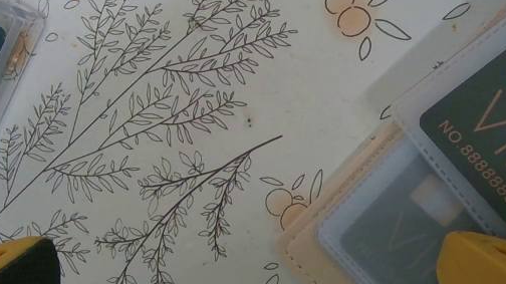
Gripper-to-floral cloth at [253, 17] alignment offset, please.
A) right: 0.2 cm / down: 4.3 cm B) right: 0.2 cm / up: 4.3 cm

B

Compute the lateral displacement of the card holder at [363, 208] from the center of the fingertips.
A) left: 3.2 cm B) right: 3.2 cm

B

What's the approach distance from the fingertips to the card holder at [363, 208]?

1.6 cm

